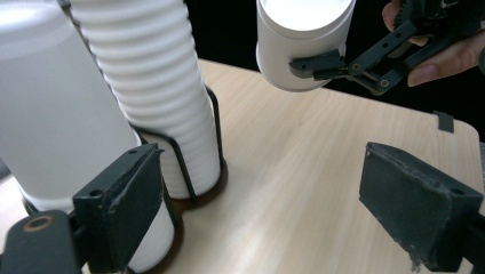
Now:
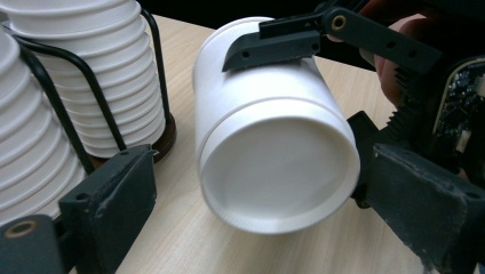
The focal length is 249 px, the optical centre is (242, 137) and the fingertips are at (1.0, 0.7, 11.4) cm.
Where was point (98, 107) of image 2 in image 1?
[179, 166]
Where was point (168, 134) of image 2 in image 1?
[222, 178]
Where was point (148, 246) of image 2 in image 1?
[214, 269]
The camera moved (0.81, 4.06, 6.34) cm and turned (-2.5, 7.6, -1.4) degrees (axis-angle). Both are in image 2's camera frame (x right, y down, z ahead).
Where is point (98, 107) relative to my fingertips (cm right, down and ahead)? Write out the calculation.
Match in image 1: (179, 166)
Lens distortion: small
With the camera's turn undone = (179, 166) rotated by (2.5, -7.6, 1.4) degrees = (142, 154)
Shift in y = 154 - 107 = 47 px
Pixels from centre = 154 - 137 = 17 px
Depth = (focal length * move down - pixels from centre * move ahead) / shift = (249 * 4.06 - 17 * 6.34) / 47 = (1010.94 - 107.78) / 47 = 903.16 / 47 = 19.2 cm
Right of the camera = (x - centre x) * depth / focal length = (98 - 242) * 19.2 / 249 = -11.1 cm
Down from the camera = (y - centre y) * depth / focal length = (107 - 137) * 19.2 / 249 = -2.3 cm
From the fingertips = (right, down, depth) - fingertips = (-11.1, -2.3, 19.2) - (1.0, 0.7, 11.4) = (-12.1, -3.0, 7.8) cm
Is that point where the fingertips would close? no
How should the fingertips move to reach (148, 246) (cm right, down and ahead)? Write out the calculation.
Match in image 1: (214, 269)
Lens distortion: small
With the camera's turn undone = (214, 269) rotated by (2.5, -7.6, 1.4) degrees = (178, 257)
Shift in x = 178 - 148 = 30 px
Pixels from centre = 178 - 242 = -64 px
Depth = (focal length * move right - pixels from centre * move ahead) / shift = (249 * 0.81 - (-64) * 6.34) / 30 = (201.69 - (-405.76)) / 30 = 607.45 / 30 = 20.2 cm
Right of the camera ~ -7.8 cm
Down from the camera ~ 9.0 cm
From the fingertips = (right, down, depth) - fingertips = (-7.8, 9.0, 20.2) - (1.0, 0.7, 11.4) = (-8.8, 8.3, 8.8) cm
Is that point where the fingertips would close? no
